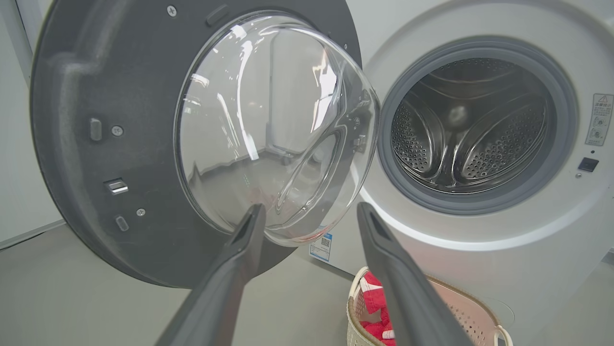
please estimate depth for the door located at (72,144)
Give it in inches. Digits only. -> 5.6
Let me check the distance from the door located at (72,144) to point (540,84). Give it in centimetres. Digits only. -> 57.9
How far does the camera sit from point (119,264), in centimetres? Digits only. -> 18.1
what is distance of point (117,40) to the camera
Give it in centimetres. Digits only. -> 14.6
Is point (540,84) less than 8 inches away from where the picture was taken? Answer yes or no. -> No
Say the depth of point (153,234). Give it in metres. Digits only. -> 0.198
